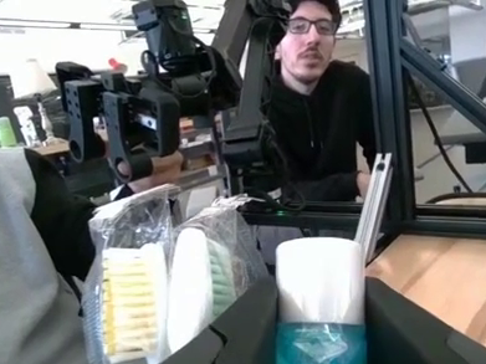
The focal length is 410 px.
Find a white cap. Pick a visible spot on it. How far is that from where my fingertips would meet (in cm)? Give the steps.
Where the fingertips would meet: pixel (318, 293), depth ≈ 10.9 cm
White cap: pixel (320, 261), depth ≈ 9.4 cm
Forward = object depth - fingertip depth = 9.4 - 10.9 = -1.5 cm
Right of the fingertips ≈ -0.1 cm
Down from the fingertips ≈ -1.0 cm
Total distance = sqrt(forward^2 + right^2 + down^2) = sqrt((-1.5)^2 + (-0.1)^2 + (-1.0)^2) = 1.8 cm
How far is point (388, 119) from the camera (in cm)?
48.7
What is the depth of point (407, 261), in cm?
45.0
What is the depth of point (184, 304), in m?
0.10
